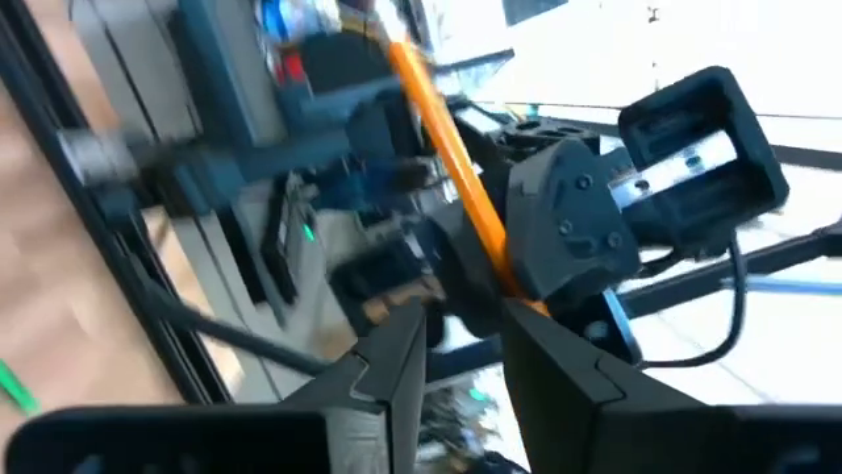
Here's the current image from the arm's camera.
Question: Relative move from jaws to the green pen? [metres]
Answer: 0.353 metres to the left, then 0.192 metres down, then 0.194 metres forward

